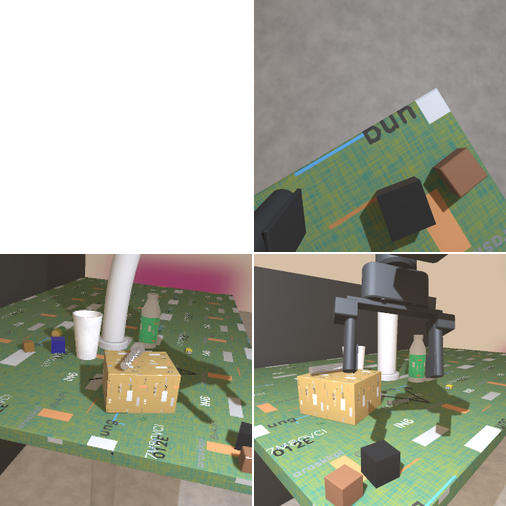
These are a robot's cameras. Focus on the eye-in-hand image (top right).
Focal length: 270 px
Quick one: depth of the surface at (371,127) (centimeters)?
24.3 cm
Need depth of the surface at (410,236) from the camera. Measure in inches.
9.2 in
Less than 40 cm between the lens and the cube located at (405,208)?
yes
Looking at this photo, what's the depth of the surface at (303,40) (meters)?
0.994 m
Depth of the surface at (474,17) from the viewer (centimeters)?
101.0 cm
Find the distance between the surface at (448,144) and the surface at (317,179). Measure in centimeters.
12.0 cm
